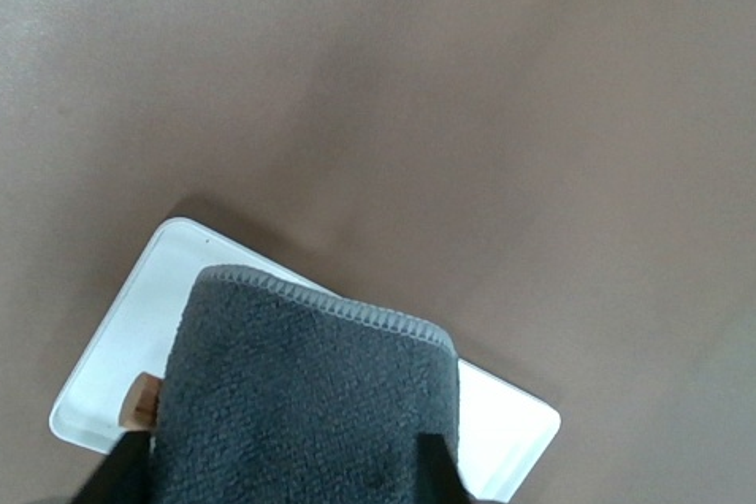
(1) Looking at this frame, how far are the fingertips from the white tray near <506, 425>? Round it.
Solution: 20 cm.
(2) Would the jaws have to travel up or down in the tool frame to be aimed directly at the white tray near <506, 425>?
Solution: Down.
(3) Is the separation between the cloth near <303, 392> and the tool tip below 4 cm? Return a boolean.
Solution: True
